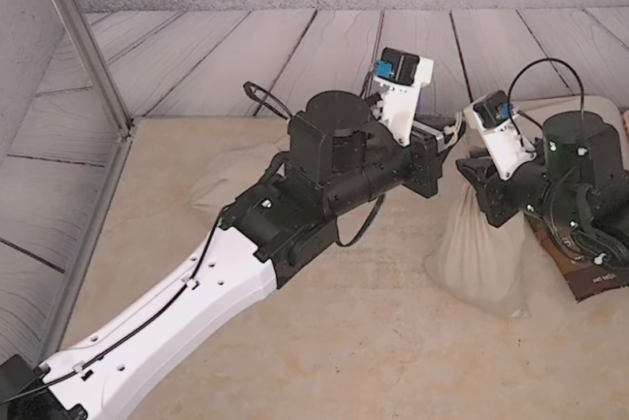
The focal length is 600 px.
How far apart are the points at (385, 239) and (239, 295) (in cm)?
57.4
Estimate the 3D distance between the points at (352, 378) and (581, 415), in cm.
33.3
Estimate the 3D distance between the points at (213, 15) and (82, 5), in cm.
22.8
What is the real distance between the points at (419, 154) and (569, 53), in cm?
68.6
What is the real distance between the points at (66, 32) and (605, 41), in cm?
99.6
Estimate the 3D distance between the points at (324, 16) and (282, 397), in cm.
65.2
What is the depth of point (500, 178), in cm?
66.1
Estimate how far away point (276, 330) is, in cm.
94.1
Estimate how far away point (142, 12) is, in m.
1.079
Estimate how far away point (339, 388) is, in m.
0.879
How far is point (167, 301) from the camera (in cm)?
46.3
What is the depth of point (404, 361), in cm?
90.4
